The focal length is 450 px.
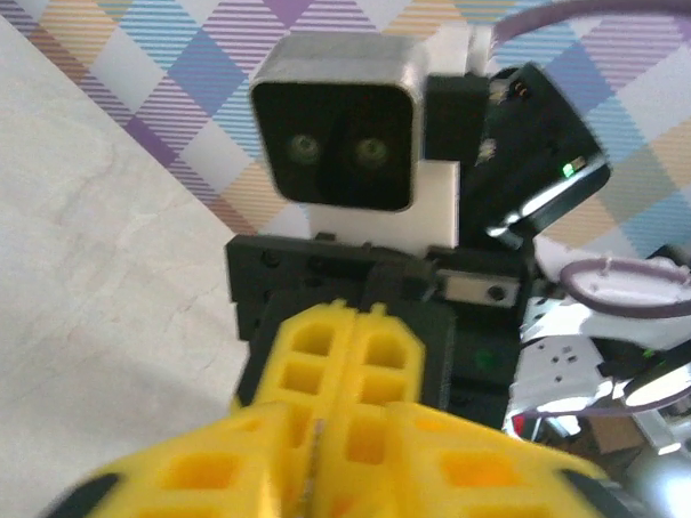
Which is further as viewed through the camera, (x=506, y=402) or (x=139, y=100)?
(x=139, y=100)

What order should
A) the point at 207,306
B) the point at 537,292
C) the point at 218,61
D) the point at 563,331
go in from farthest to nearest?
1. the point at 218,61
2. the point at 207,306
3. the point at 563,331
4. the point at 537,292

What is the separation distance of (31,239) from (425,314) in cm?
44.8

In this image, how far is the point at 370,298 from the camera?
0.128 meters

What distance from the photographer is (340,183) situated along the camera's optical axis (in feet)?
0.418

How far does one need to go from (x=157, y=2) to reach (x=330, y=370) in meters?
0.672

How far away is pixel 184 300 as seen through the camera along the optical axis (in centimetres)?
53.1

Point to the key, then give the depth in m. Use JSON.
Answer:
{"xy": [311, 471], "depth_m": 0.097}

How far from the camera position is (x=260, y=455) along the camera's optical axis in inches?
2.73

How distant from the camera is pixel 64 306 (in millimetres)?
415

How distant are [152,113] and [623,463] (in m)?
2.770

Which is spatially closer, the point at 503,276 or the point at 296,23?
the point at 503,276

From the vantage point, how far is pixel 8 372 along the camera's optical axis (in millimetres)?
349

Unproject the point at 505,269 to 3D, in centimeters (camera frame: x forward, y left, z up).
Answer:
(14.8, -5.2, -0.4)

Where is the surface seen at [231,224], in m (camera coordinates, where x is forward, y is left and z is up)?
(0.759, 0.194, 0.059)

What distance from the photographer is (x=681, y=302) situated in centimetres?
31.9

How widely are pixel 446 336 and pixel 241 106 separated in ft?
2.039

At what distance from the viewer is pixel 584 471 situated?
0.212 feet
